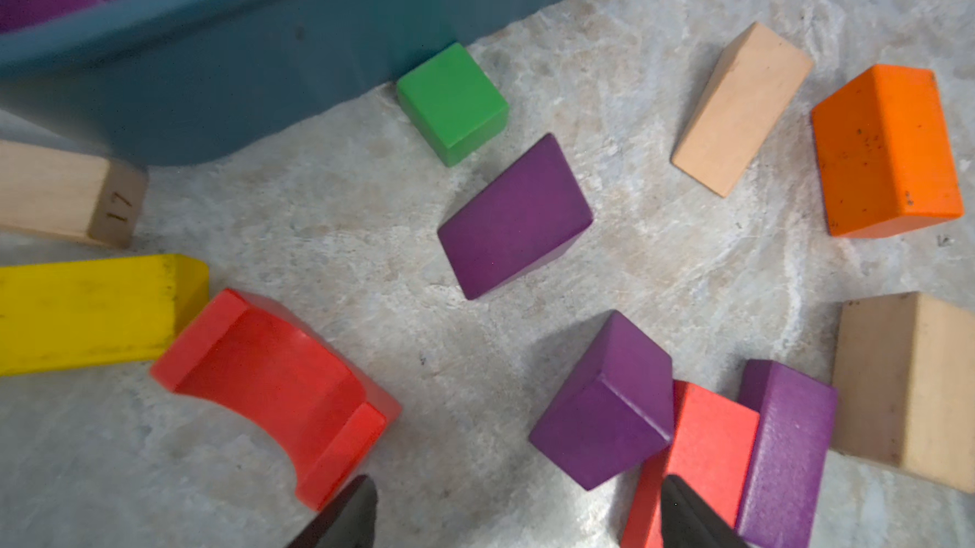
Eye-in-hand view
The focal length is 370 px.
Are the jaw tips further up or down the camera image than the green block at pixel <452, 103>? down
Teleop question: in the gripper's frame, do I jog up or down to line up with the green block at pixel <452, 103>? up
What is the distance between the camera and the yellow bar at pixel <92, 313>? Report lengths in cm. 10.7
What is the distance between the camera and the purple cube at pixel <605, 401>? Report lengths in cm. 11.3
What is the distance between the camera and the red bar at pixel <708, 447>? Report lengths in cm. 12.7
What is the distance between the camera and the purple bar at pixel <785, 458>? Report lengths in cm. 13.0
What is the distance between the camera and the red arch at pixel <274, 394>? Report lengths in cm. 11.1
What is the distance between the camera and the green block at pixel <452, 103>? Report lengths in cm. 13.2
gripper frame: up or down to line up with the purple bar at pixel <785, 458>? down
